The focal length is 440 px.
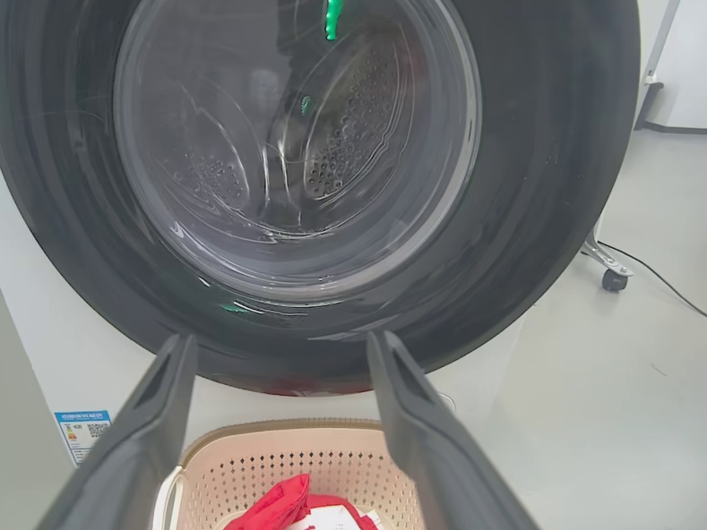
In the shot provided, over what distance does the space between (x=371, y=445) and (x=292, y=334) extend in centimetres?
19.6

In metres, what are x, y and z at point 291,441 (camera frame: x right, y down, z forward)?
(-0.073, 0.213, 0.521)

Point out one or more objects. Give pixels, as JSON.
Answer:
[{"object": "basket", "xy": [276, 473]}]

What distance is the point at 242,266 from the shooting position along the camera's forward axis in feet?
1.477

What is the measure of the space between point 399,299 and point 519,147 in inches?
6.42

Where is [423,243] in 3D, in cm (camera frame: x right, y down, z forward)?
(6.2, -1.8, 42.1)

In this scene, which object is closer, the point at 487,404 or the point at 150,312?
the point at 150,312

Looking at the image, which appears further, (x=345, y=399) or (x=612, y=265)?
(x=612, y=265)

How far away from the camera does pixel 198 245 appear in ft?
1.409

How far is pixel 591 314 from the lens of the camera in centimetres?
105.3

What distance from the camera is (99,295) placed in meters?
0.373

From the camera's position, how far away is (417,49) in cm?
37.3

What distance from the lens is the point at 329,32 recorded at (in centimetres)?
37.0

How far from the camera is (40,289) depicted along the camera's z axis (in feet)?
1.291

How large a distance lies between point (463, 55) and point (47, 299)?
0.440 m

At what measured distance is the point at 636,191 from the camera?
1.824 meters

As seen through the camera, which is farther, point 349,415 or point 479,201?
point 349,415

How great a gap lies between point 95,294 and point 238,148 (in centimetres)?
19.4
